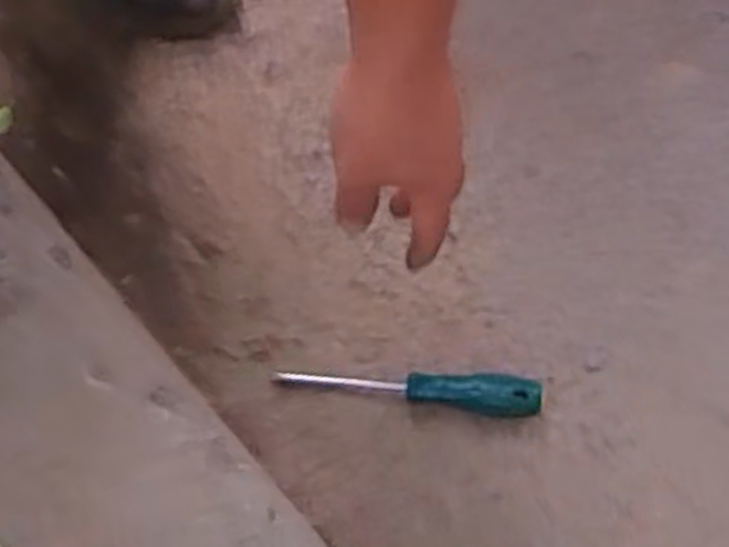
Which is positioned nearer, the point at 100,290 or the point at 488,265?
the point at 100,290

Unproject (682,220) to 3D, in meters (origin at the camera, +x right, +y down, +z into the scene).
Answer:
(0.250, -0.042, 0.745)

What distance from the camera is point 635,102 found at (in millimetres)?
775

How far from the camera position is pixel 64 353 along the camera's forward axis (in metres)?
0.541

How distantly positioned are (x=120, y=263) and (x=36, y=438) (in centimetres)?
20.7

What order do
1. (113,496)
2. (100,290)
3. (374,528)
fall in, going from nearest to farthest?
1. (113,496)
2. (100,290)
3. (374,528)

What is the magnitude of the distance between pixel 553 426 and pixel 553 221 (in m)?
0.159

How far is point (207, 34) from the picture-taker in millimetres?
766

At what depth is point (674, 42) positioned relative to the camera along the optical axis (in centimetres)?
79.4

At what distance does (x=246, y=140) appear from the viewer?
746mm

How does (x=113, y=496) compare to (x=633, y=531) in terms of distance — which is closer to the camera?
(x=113, y=496)

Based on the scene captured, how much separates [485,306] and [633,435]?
14.3 cm

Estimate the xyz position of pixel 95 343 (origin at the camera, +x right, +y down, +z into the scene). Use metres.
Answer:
(-0.158, 0.041, 0.551)

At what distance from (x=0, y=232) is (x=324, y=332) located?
0.245 meters

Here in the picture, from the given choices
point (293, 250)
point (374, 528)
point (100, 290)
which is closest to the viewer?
point (100, 290)

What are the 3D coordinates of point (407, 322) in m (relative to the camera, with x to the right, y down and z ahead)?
(0.032, 0.037, 0.711)

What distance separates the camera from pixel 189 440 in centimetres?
53.7

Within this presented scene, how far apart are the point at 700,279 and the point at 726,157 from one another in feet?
0.352

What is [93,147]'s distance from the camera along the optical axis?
0.736 metres

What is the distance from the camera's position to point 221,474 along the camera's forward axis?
531mm

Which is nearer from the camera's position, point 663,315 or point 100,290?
point 100,290

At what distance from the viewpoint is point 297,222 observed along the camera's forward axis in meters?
0.725

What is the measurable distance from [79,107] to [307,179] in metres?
0.191
